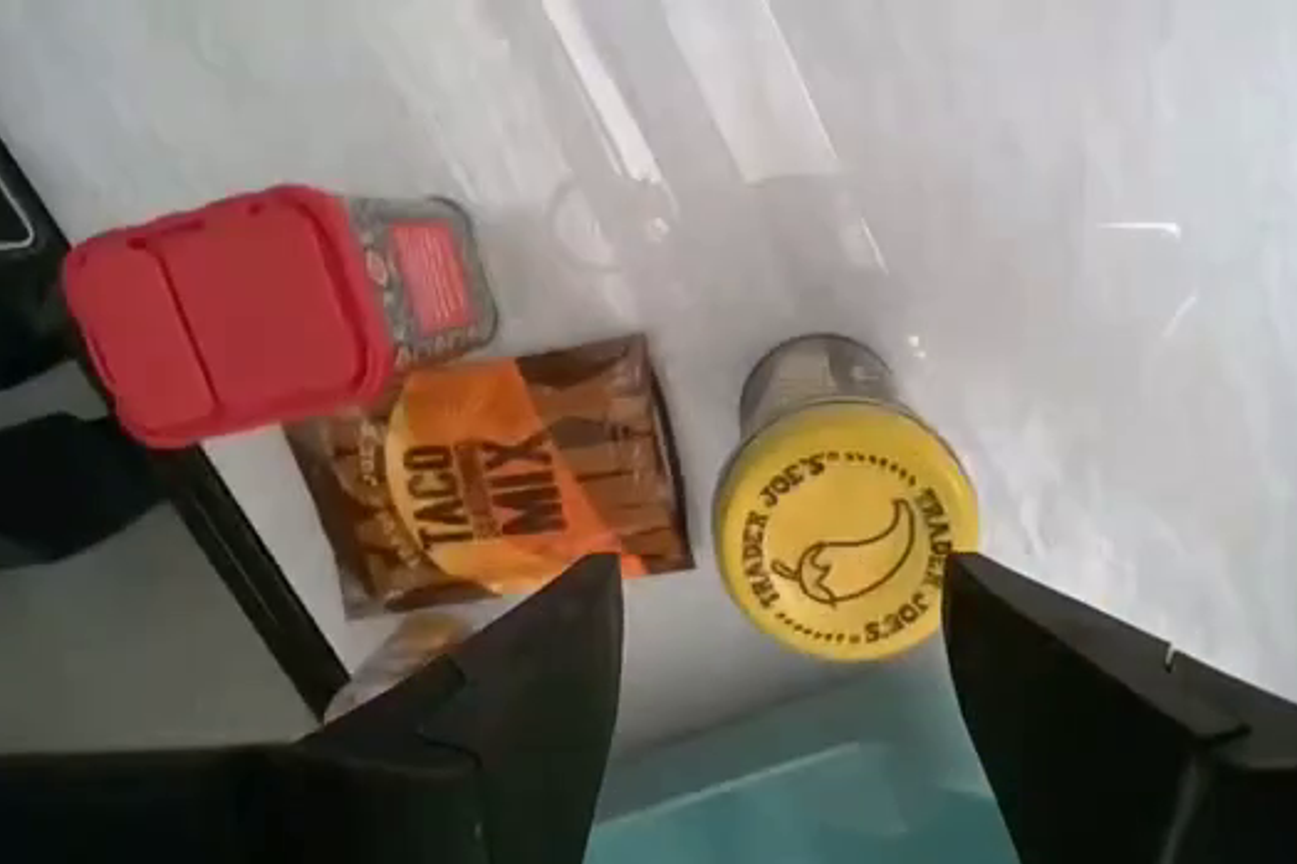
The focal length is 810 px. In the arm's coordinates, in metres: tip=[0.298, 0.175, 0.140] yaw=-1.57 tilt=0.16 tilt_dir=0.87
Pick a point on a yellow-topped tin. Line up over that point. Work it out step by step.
Yellow-topped tin: at (845, 531)
Going straight down, the gripper lands at: (801, 487)
Gap right in the image ≈ 0.008 m
Gap up in the image ≈ -0.008 m
Image right, in the arm's axes = (cos(yaw), sin(yaw)) = (cos(-1.57), sin(-1.57)) = (0.001, -1.000)
Image up, in the arm's axes = (-sin(yaw), cos(yaw)) = (1.000, 0.001)
Move = gap right · image right + gap up · image up = 0.008 · (0.001, -1.000) + (-0.008) · (1.000, 0.001) = (-0.008, -0.008) m
New position = tip + move = (0.298, 0.175) + (-0.008, -0.008) = (0.290, 0.167) m
Distance to move = √((-0.008)² + (-0.008)²) = 0.011 m
Already lined up (within 0.02 m)? 0.011 < 0.02, so yes
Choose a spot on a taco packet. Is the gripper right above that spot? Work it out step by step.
Taco packet: at (503, 471)
Going straight down, the gripper lands at: (801, 487)
Gap right in the image ≈ -0.095 m
Gap up in the image ≈ -0.027 m
Image right, in the arm's axes = (cos(yaw), sin(yaw)) = (cos(-1.57), sin(-1.57)) = (0.001, -1.000)
Image up, in the arm's axes = (-sin(yaw), cos(yaw)) = (1.000, 0.001)
Move = gap right · image right + gap up · image up = -0.095 · (0.001, -1.000) + (-0.027) · (1.000, 0.001) = (-0.027, 0.095) m
New position = tip + move = (0.298, 0.175) + (-0.027, 0.095) = (0.271, 0.270) m
Distance to move = √((-0.027)² + 0.095²) = 0.099 m
Lined up (within 0.02 m)? 0.099 ≥ 0.02, so no
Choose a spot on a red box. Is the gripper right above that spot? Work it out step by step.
Red box: at (243, 313)
Going straight down, the gripper lands at: (801, 487)
Gap right in the image ≈ -0.122 m
Gap up in the image ≈ 0.029 m
Image right, in the arm's axes = (cos(yaw), sin(yaw)) = (cos(-1.57), sin(-1.57)) = (0.001, -1.000)
Image up, in the arm's axes = (-sin(yaw), cos(yaw)) = (1.000, 0.001)
Move = gap right · image right + gap up · image up = -0.122 · (0.001, -1.000) + 0.029 · (1.000, 0.001) = (0.029, 0.122) m
New position = tip + move = (0.298, 0.175) + (0.029, 0.122) = (0.327, 0.297) m
Distance to move = √(0.029² + 0.122²) = 0.125 m
Lined up (within 0.02 m)? 0.125 ≥ 0.02, so no
